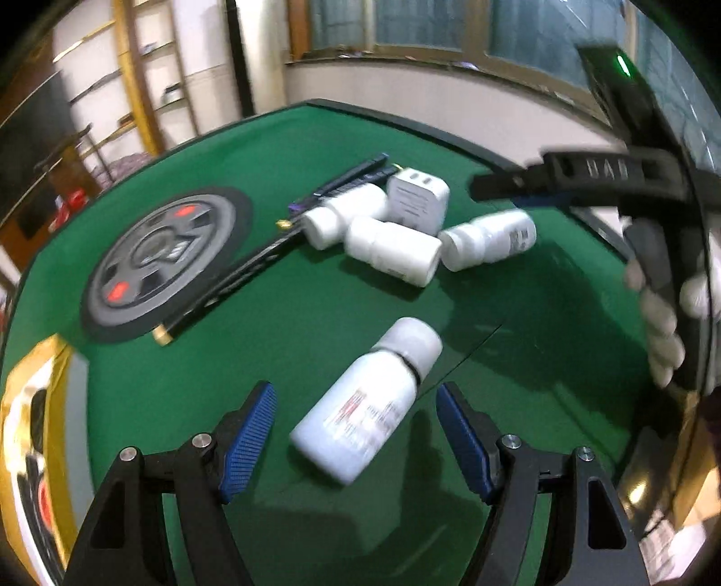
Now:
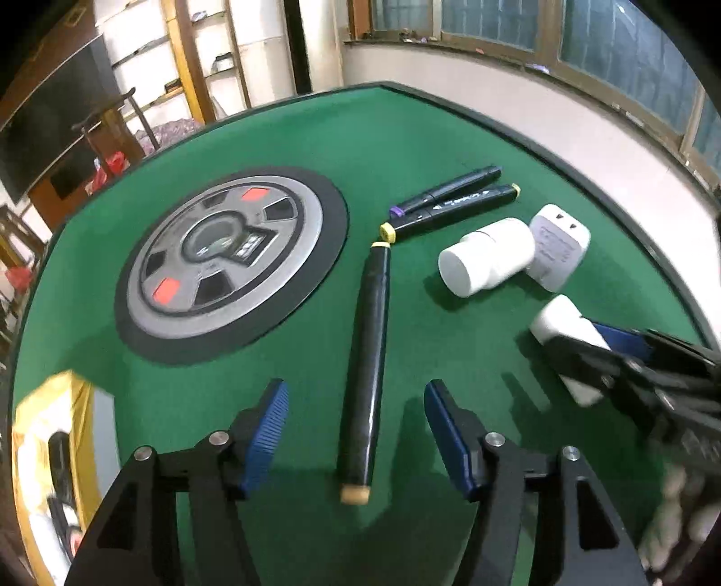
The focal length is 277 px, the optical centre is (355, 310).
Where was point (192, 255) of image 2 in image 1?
[138, 262]
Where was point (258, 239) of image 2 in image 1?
[185, 243]
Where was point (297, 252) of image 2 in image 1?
[211, 248]
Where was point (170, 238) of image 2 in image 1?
[122, 253]
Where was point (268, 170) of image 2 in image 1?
[198, 191]
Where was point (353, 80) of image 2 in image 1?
[293, 100]
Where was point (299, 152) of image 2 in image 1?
[225, 173]
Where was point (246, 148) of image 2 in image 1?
[184, 174]
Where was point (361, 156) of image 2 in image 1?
[273, 168]
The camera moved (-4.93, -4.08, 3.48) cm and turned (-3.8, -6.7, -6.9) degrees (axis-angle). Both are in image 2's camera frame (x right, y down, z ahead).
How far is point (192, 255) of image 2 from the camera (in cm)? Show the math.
Same point in image 1: (138, 262)
Lens distortion: too large to triangulate
Depth by eye: about 19.1 cm
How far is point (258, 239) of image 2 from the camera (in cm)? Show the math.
Same point in image 1: (185, 243)
Lens distortion: too large to triangulate
Depth by eye: about 19.2 cm
